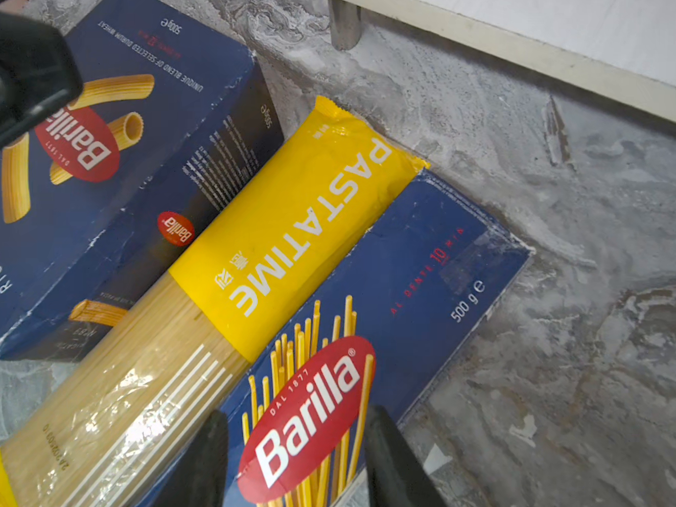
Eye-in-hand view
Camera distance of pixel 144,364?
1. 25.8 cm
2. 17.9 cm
2
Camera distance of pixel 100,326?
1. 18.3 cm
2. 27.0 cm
1
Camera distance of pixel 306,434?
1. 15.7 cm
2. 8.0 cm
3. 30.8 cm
1
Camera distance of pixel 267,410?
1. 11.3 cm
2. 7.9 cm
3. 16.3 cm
3
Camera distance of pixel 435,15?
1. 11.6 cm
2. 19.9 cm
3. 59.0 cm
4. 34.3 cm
2
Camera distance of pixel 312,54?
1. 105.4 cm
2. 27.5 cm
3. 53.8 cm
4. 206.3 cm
2
